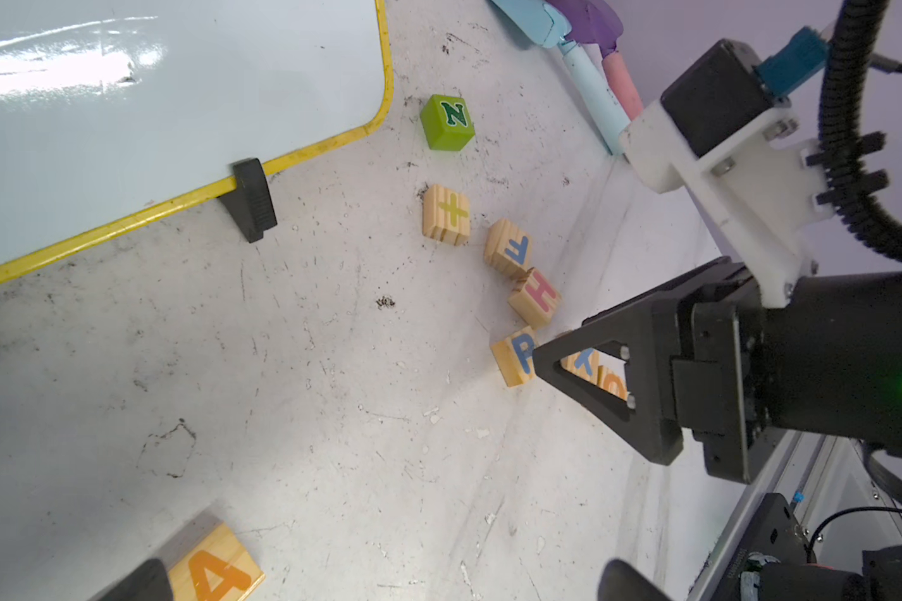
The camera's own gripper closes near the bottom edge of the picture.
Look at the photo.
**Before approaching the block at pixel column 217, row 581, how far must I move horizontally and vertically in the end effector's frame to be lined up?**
You'd move 0.071 metres left and 0.073 metres down.

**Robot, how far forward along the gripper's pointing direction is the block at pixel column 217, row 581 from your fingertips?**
0.053 metres ahead.

